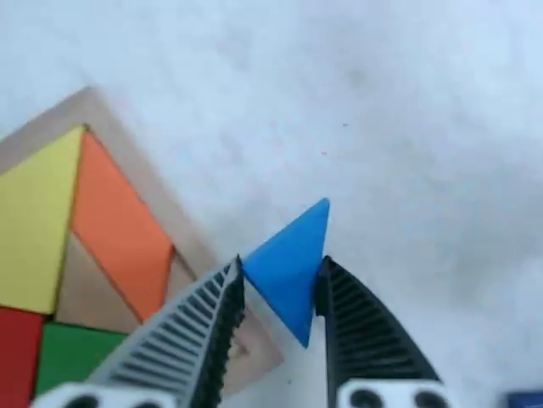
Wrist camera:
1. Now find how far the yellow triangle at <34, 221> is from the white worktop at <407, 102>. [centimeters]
14.4 centimeters
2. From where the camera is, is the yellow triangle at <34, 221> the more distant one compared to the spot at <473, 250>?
no
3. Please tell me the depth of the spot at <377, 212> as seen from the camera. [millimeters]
152 millimeters
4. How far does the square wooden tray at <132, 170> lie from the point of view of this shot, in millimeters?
136 millimeters
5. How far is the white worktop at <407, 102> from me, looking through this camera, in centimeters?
15.0 centimeters
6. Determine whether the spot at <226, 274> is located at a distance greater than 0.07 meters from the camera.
yes
